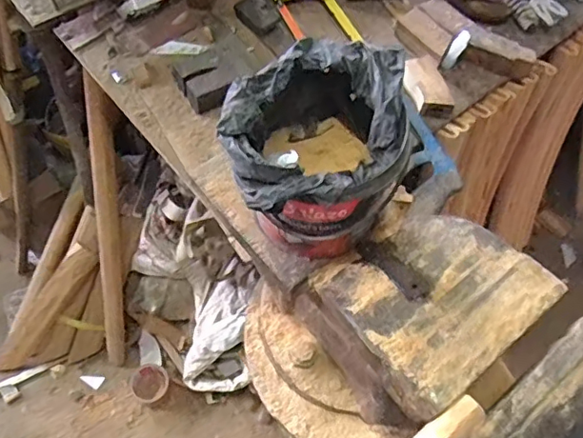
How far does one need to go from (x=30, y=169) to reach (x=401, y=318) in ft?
3.494

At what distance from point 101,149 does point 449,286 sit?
2.518ft

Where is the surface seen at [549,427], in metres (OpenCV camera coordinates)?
(0.174, 0.140, 0.369)

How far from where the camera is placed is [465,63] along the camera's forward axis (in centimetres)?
80.6

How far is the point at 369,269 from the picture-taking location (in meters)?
0.448

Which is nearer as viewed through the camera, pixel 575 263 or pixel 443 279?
pixel 443 279

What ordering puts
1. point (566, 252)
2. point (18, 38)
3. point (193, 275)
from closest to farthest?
1. point (18, 38)
2. point (193, 275)
3. point (566, 252)

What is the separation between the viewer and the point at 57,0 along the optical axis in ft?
2.397

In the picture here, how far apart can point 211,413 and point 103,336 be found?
30.5cm

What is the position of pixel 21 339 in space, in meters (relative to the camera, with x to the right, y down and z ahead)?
(-0.630, 0.281, 1.277)

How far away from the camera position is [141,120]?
0.735 meters

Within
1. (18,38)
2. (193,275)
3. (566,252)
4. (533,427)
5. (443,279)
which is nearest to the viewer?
(533,427)

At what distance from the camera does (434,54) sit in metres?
0.802

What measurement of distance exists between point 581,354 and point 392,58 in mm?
251

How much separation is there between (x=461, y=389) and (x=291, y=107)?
0.838 ft

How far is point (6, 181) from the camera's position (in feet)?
3.888

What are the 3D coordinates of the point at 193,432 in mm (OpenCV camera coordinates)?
(-218, 477, 1222)

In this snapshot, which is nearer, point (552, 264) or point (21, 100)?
point (21, 100)

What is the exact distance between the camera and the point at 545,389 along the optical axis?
0.375 metres

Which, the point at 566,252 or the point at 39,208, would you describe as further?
the point at 566,252

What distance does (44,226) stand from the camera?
1.316 metres

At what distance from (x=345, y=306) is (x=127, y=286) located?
90.5 centimetres

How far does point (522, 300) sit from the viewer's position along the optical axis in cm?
40.2
